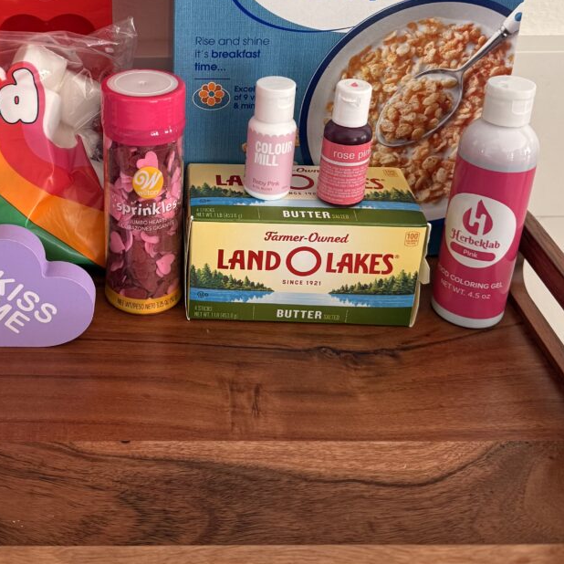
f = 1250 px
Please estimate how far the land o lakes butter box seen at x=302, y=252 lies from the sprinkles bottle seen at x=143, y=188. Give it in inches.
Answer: 3 inches
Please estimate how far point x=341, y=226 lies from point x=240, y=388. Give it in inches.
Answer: 4 inches
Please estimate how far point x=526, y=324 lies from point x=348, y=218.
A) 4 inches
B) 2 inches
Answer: A)
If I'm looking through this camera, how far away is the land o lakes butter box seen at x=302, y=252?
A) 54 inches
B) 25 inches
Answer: B)
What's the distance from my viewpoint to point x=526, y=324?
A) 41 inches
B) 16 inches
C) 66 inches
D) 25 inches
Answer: D)
